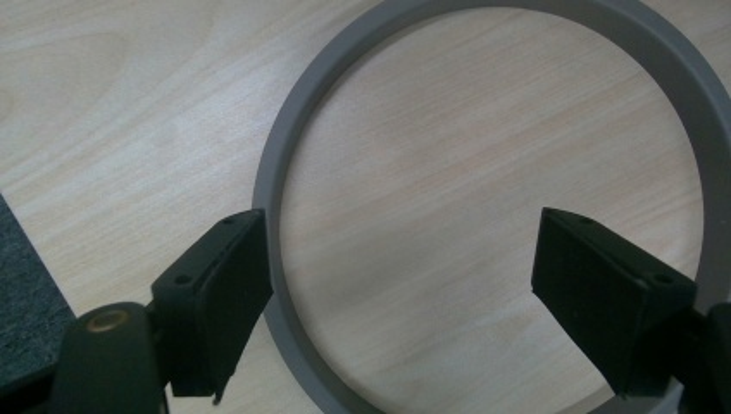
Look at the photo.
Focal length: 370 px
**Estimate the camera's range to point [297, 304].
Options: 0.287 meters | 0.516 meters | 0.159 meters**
0.159 meters

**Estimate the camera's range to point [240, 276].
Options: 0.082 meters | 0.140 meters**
0.082 meters

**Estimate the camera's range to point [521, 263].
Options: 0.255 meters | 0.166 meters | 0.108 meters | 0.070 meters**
0.166 meters

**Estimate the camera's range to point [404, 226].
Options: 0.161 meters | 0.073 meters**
0.161 meters

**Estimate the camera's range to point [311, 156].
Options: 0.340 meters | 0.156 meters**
0.156 meters

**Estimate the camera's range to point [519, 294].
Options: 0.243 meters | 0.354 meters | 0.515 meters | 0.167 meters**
0.167 meters

